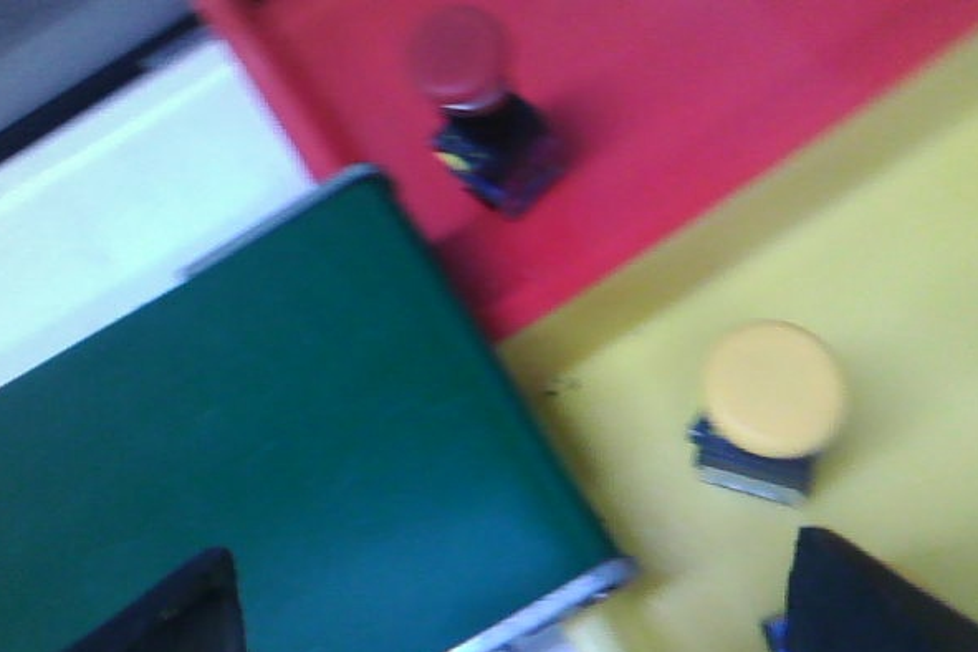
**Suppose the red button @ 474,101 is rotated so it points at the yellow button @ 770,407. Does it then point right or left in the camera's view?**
right

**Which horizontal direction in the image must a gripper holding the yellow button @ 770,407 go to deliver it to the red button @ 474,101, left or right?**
left

